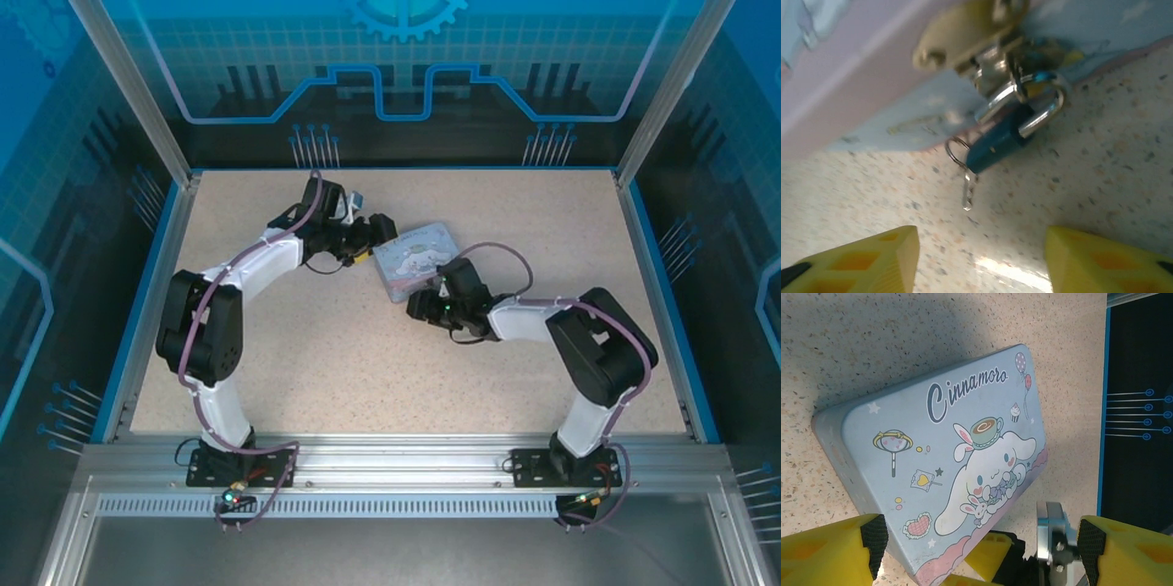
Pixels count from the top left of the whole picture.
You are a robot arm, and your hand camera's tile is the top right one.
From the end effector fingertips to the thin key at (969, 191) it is 2.9 cm.
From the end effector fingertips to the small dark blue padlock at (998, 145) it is 3.8 cm.
